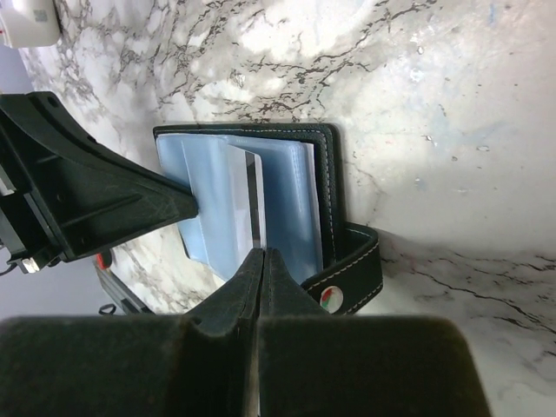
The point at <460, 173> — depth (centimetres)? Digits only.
10.1
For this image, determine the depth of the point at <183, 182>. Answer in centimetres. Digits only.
22.7
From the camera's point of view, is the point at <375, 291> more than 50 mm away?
yes
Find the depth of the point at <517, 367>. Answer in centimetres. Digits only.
10.8
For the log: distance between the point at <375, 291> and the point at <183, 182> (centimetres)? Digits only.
14.9
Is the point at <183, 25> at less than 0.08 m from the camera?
no
